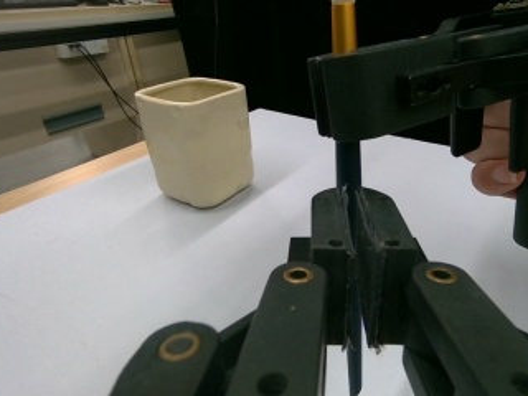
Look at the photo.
Q1. If the camera were focused on the cup, would switching to the gold ferrule mean focusing nearer?
A1. Yes

Q2. If we keep only the pixel columns to the left of the gold ferrule's center, is the cup's center kept?
A2. Yes

Q3. Pulled directly away from the camera, would the cup lead the way ahead of the gold ferrule?
A3. Yes

Q4. From the camera's view, would pushing the cup on its left side make it slide toward the gold ferrule?
A4. Yes

